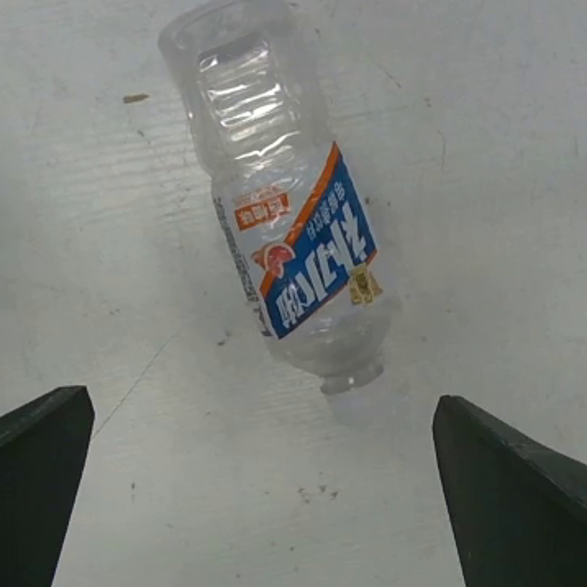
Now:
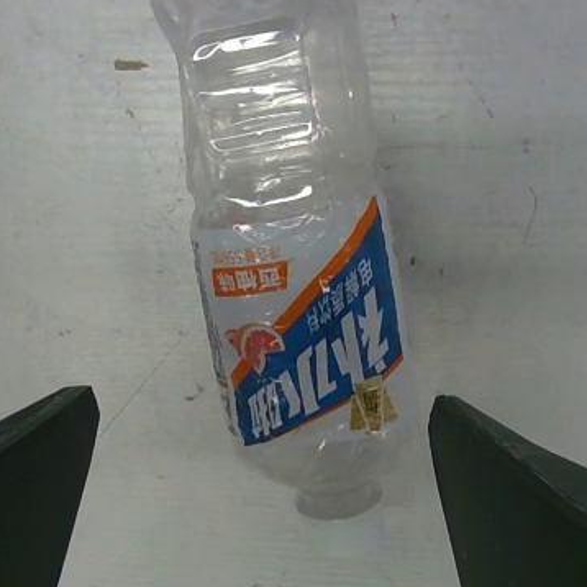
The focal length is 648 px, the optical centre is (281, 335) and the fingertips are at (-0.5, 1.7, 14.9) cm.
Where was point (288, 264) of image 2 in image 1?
[287, 194]
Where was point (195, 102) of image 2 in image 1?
[206, 98]
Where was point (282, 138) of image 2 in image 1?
[267, 112]
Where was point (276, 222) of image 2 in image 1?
[273, 168]
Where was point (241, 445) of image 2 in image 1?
[276, 341]
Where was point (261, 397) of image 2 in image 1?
[285, 296]
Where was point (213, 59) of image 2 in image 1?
[212, 69]
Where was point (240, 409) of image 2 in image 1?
[270, 311]
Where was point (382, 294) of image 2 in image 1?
[354, 206]
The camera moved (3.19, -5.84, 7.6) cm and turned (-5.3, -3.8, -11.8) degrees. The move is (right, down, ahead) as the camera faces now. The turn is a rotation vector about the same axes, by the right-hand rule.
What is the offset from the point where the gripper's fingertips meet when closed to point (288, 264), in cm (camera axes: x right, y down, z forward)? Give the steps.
In image 1: (287, 194)
Lens distortion: small
With the camera's turn undone = (287, 194) rotated by (5.3, 3.8, 11.8) degrees = (366, 138)
Shift in y = 138 - 264 = -126 px
Pixels from centre = 138 - 335 = -197 px
Depth = (focal length * move down - pixels from centre * move ahead) / shift = (648 * (-5.84) - (-197) * 7.6) / (-126) = (-3784.32 - (-1497.2)) / (-126) = -2287.12 / (-126) = 18.2 cm
Right of the camera = (x - centre x) * depth / focal length = (288 - 281) * 18.2 / 648 = 0.2 cm
Down from the camera = (y - centre y) * depth / focal length = (264 - 335) * 18.2 / 648 = -2.0 cm
Offset = (right, down, depth) - fingertips = (0.2, -2.0, 18.2) - (-0.5, 1.7, 14.9) = (0.7, -3.7, 3.3) cm
Between the fingers? no
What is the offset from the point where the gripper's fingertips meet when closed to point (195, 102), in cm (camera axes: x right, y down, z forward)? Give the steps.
In image 1: (206, 98)
Lens distortion: small
With the camera's turn undone = (206, 98) rotated by (5.3, 3.8, 11.8) degrees = (305, 22)
Shift in x = 305 - 195 = 110 px
Pixels from centre = 305 - 281 = 24 px
Depth = (focal length * move right - pixels from centre * move ahead) / shift = (648 * 3.19 - 24 * 7.6) / 110 = (2067.12 - 182.4) / 110 = 1884.72 / 110 = 17.1 cm
Right of the camera = (x - centre x) * depth / focal length = (195 - 281) * 17.1 / 648 = -2.3 cm
Down from the camera = (y - centre y) * depth / focal length = (102 - 335) * 17.1 / 648 = -6.1 cm
Offset = (right, down, depth) - fingertips = (-2.3, -6.1, 17.1) - (-0.5, 1.7, 14.9) = (-1.8, -7.8, 2.2) cm
Between the fingers? no
